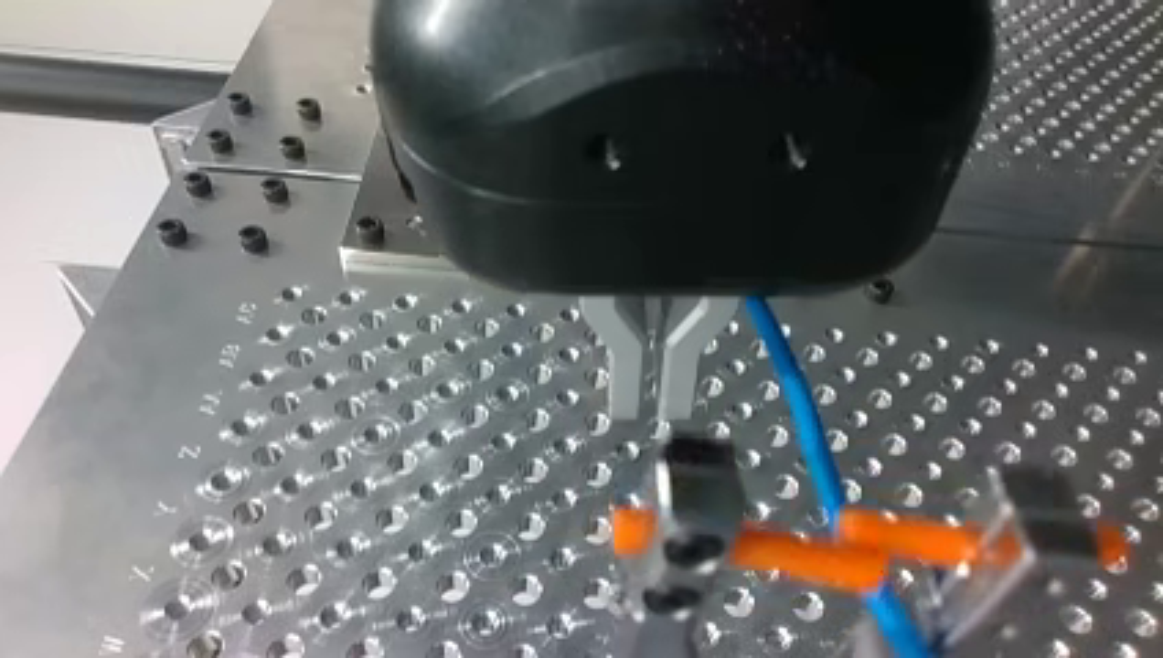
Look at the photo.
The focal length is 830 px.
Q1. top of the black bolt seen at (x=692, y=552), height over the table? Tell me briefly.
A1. It reaches 16.6 centimetres.

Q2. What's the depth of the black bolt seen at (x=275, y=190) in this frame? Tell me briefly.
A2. That's 33.2 centimetres.

